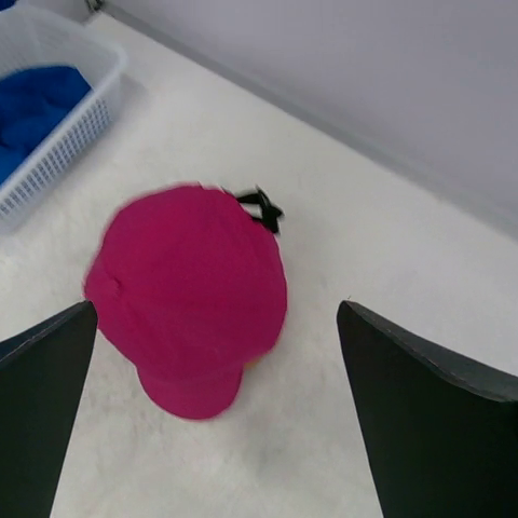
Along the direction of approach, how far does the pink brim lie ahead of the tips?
8.5 centimeters or so.
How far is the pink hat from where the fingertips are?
About 16.1 centimeters.
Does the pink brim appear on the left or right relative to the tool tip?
Left, judging by the image.
